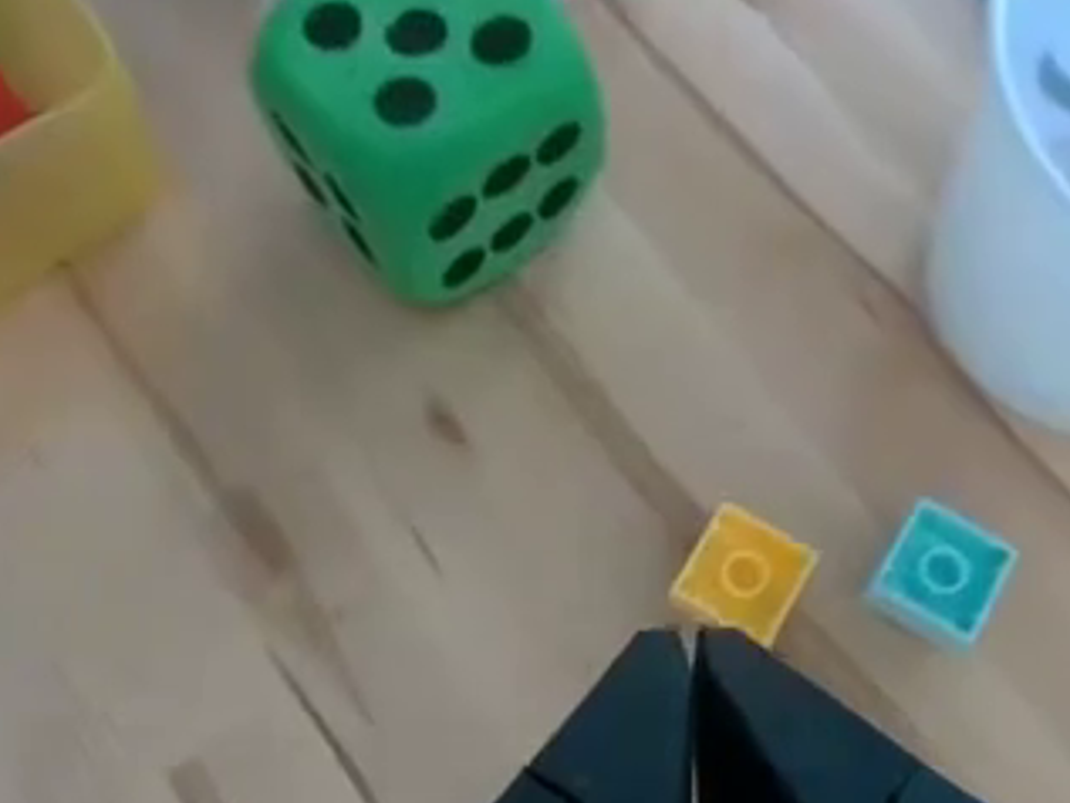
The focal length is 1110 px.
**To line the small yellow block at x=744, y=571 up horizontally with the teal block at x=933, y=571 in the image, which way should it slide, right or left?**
right

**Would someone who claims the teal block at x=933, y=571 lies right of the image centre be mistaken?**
no

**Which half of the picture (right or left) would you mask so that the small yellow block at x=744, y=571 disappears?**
right

